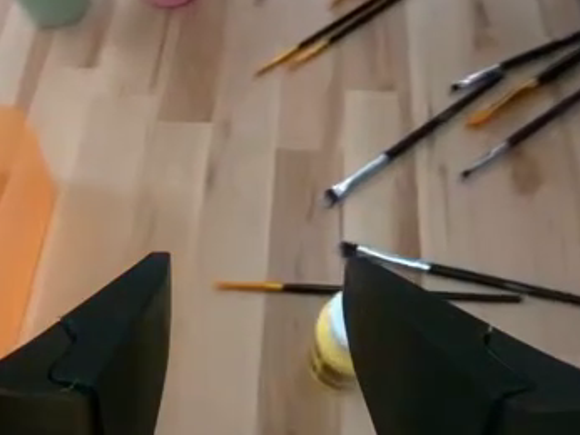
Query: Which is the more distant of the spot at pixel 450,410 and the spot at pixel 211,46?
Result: the spot at pixel 211,46
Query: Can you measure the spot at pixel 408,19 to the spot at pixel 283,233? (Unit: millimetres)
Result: 193 millimetres or so.
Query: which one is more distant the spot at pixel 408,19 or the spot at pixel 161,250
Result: The spot at pixel 408,19 lies farther out.
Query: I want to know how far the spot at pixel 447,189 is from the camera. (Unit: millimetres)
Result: About 348 millimetres.
